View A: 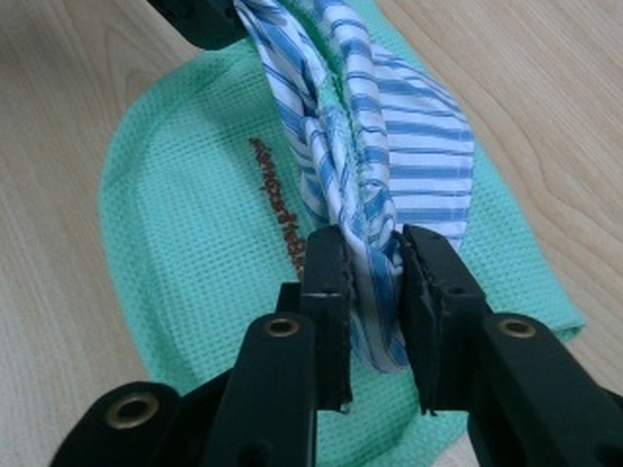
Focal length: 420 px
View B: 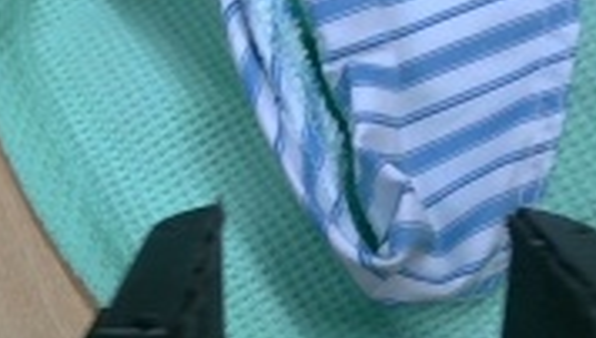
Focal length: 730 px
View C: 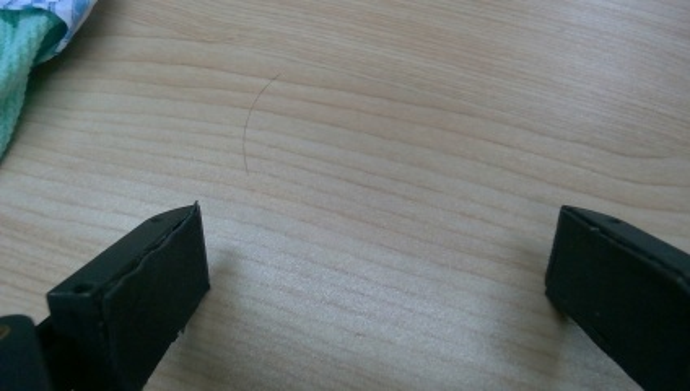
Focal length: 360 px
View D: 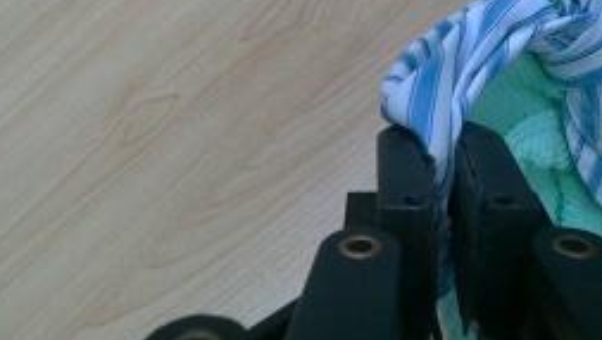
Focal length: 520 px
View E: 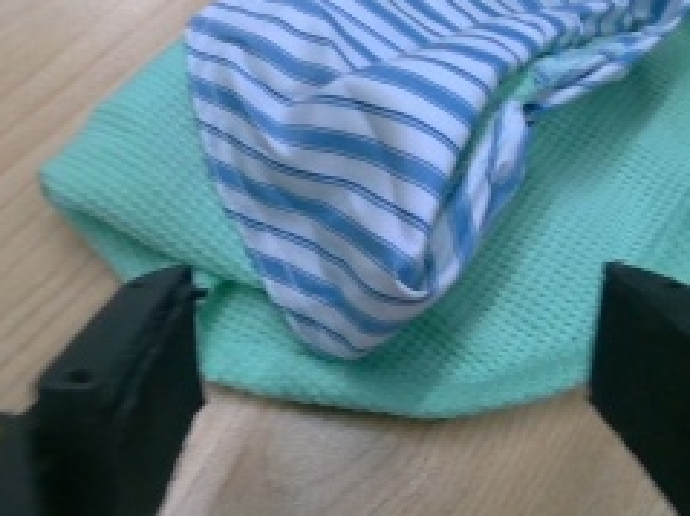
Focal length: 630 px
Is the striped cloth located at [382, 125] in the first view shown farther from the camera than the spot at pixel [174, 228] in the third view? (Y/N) Y
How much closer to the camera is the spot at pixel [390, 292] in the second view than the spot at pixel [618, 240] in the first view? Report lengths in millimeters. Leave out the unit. 45
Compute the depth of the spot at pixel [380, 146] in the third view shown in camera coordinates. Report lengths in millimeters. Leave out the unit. 116
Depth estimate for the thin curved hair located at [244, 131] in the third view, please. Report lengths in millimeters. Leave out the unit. 119
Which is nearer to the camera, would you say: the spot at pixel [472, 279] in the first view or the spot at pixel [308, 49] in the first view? spot at pixel [472, 279] in the first view
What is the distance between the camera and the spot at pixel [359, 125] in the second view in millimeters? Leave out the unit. 124
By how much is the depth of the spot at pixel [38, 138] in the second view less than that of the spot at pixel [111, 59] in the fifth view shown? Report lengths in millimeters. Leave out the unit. 37
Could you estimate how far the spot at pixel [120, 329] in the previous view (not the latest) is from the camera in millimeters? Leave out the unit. 213
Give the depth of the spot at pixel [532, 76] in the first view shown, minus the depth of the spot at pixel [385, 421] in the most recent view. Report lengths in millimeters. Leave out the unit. 63
